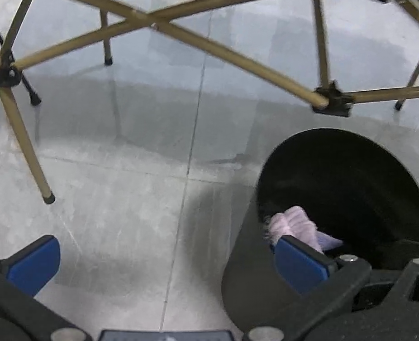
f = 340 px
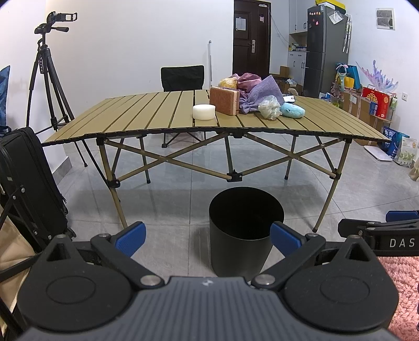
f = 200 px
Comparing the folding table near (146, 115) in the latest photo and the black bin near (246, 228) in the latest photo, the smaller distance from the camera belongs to the folding table.
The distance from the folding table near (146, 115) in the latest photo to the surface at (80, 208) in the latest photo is 73.8 centimetres.
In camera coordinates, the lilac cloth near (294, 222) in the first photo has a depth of 46.1 centimetres.
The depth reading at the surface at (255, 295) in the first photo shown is 36.7 centimetres.
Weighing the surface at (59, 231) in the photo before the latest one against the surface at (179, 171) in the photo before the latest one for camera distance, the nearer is the surface at (59, 231) in the photo before the latest one.
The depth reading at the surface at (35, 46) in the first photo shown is 87.5 centimetres.
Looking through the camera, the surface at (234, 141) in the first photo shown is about 73.2 centimetres away.
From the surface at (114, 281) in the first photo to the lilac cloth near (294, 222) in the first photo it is 30.4 centimetres.
